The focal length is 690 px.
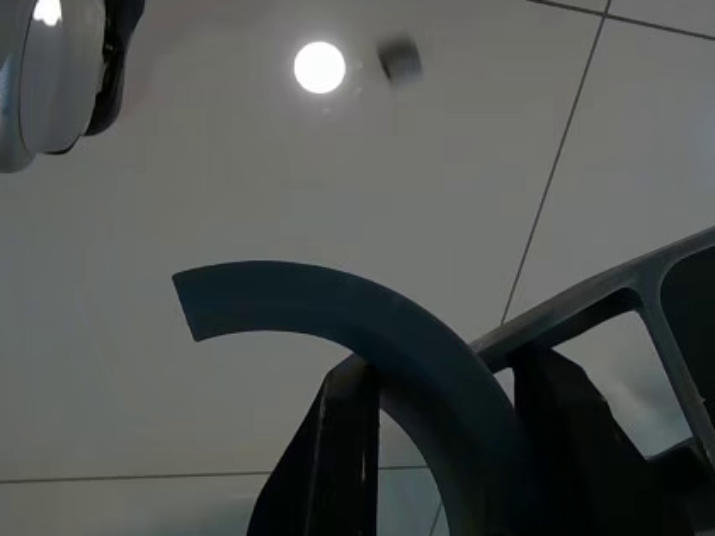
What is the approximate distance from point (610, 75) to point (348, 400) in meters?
0.691

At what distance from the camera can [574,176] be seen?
0.736 meters

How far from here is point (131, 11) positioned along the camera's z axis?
1.691 feet

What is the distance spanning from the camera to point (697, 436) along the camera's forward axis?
0.336 feet

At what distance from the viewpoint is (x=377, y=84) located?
63.9 centimetres

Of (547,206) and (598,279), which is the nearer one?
(598,279)

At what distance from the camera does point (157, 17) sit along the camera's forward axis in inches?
22.90

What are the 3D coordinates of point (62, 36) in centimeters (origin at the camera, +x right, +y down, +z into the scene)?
(-11.2, -8.8, 26.7)

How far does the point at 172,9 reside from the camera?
58.5cm

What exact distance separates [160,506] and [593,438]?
2.771 ft

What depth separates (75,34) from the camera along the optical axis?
0.909 feet

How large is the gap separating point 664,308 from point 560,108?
608 millimetres

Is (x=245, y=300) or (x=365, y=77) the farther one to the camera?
(x=365, y=77)

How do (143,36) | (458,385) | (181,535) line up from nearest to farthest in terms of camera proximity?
(458,385)
(143,36)
(181,535)

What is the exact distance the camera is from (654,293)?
10.1 centimetres

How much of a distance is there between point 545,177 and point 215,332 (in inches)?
26.17

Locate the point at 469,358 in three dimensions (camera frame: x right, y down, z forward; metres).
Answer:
(0.015, 0.012, 0.091)

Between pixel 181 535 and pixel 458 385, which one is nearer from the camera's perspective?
pixel 458 385

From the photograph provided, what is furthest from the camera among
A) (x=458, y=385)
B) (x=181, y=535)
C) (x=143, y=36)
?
(x=181, y=535)

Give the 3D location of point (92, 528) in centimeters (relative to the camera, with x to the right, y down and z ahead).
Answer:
(-31.3, 30.9, 83.7)

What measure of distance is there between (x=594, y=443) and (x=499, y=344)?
3.0cm

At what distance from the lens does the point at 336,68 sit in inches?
24.97

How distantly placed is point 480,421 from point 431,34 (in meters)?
0.590
